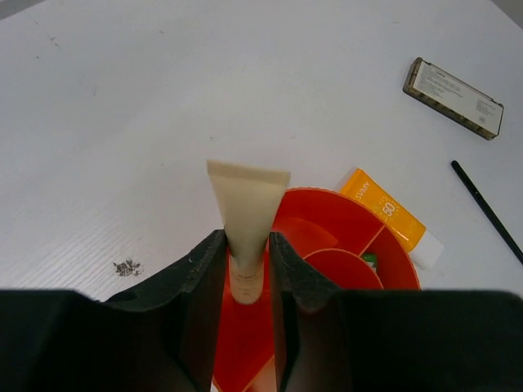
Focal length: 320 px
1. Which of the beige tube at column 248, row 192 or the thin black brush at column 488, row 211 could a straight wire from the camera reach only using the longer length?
the thin black brush
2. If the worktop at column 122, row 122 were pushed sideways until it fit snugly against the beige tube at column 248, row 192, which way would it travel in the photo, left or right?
right
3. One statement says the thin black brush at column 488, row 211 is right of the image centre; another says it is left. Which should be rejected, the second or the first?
the second
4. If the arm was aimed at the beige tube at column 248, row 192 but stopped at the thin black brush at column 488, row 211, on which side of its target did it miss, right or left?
right
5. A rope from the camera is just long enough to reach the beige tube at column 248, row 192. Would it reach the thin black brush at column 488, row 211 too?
no
